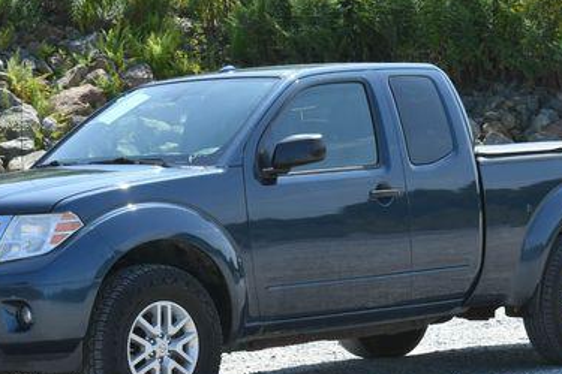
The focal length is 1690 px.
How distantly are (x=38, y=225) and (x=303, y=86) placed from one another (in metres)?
1.93

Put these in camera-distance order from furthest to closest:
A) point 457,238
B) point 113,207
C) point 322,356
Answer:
point 322,356 → point 457,238 → point 113,207

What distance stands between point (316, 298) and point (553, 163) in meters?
2.10

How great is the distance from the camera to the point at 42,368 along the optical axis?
794cm

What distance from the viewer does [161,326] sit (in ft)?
26.8

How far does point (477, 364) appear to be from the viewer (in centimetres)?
1070

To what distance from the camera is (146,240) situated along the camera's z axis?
26.7 feet

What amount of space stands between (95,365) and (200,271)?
0.87 metres

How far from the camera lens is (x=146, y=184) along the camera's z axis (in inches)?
327

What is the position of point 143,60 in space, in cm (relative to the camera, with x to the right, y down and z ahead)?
(-170, -156, 2077)

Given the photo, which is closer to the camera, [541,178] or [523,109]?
[541,178]

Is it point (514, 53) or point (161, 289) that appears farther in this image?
point (514, 53)

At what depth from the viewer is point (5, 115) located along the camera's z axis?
61.6 feet

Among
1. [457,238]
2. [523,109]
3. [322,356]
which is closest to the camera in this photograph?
[457,238]

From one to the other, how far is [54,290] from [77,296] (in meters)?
0.11

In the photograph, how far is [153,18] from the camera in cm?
2137

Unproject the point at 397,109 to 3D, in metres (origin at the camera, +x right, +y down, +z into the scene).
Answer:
(0.67, -0.44, 9.62)

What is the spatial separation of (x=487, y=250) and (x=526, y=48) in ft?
38.8

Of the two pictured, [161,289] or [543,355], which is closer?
[161,289]

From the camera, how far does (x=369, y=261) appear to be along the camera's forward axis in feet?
30.0

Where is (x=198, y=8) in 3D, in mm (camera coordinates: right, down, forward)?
(-1071, -2328, 21917)

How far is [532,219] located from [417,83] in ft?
3.54

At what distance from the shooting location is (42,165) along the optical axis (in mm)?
9437
